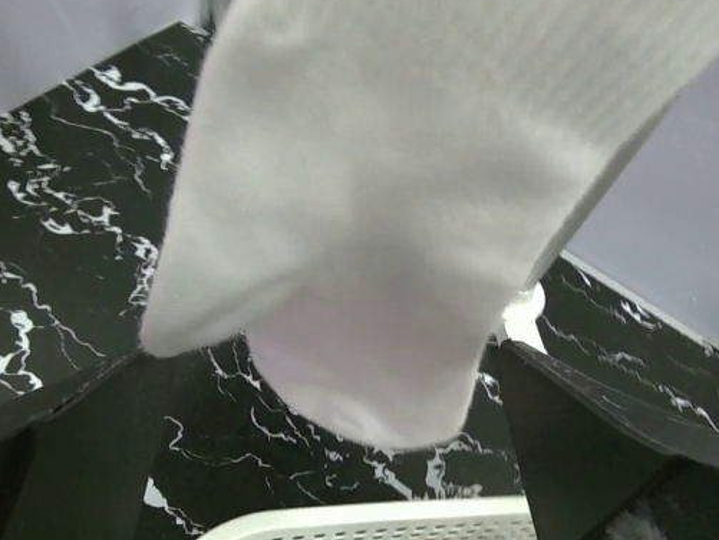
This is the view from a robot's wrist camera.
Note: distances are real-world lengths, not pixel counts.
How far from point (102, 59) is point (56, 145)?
From point (56, 145) to point (102, 59) it is 12.8 cm.

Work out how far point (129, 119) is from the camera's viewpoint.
Point (129, 119) sits 53.4 cm from the camera.

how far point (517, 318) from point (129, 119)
distance from point (517, 318) to point (129, 119) is roughly 40.2 cm

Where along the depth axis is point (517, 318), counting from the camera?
The camera is separated from point (517, 318) by 45.8 cm.

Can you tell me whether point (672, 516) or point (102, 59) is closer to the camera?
Checking point (672, 516) against point (102, 59), the one with less depth is point (672, 516).

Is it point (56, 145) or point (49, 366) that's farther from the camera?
Of point (56, 145) and point (49, 366), the one sitting further away is point (56, 145).

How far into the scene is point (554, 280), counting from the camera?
Along the camera's viewing axis, point (554, 280) is 52.3 cm out.

